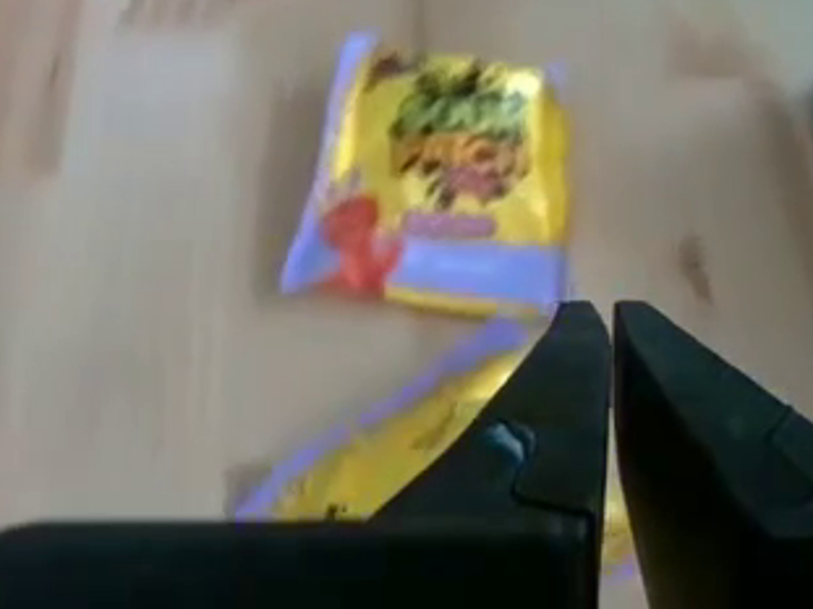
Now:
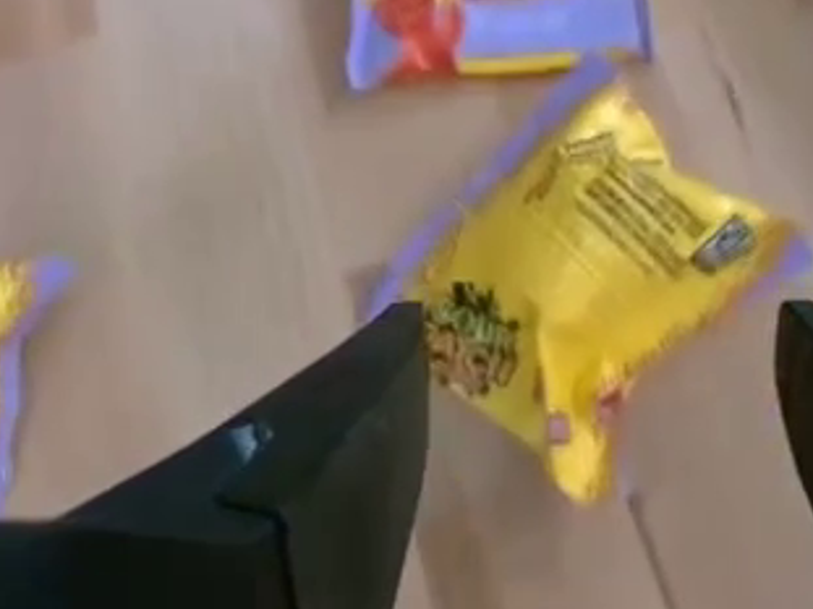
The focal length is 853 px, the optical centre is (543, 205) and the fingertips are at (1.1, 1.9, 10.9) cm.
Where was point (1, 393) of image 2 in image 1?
out of view
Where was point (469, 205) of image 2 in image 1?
[362, 429]
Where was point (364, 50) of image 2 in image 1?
[303, 255]
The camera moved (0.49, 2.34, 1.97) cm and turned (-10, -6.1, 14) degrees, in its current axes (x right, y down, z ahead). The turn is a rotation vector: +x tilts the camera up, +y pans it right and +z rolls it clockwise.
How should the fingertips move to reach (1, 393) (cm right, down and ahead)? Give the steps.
Match in image 1: out of view, so can't triangulate
Depth ≈ 17.3 cm
Right of the camera = (x - centre x) · depth / focal length = (1 - 543) · 17.3 / 853 = -11.0 cm
Down from the camera = (y - centre y) · depth / focal length = (393 - 205) · 17.3 / 853 = 3.8 cm
From the fingertips = (right, down, depth) - fingertips = (-11.0, 3.8, 17.3) - (1.1, 1.9, 10.9) = (-12.1, 1.9, 6.4) cm
If I closed now, would that point be between the fingertips? no
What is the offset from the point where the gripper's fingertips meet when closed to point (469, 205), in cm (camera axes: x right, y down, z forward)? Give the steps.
Match in image 1: (362, 429)
Lens distortion: small
With the camera's turn undone = (362, 429) rotated by (10, 6.1, -14) degrees = (498, 299)
Shift in y = 299 - 205 = 94 px
Pixels from centre = 299 - 205 = 94 px
Depth = (focal length · move down - pixels from centre · move ahead) / shift = (853 · 2.34 - 94 · 1.97) / 94 = (1996.02 - 185.18) / 94 = 1810.84 / 94 = 19.3 cm
Right of the camera = (x - centre x) · depth / focal length = (469 - 543) · 19.3 / 853 = -1.7 cm
Down from the camera = (y - centre y) · depth / focal length = (205 - 205) · 19.3 / 853 = 0.0 cm
From the fingertips = (right, down, depth) - fingertips = (-1.7, 0.0, 19.3) - (1.1, 1.9, 10.9) = (-2.8, -1.9, 8.4) cm
If I closed now, would that point be between the fingertips? no
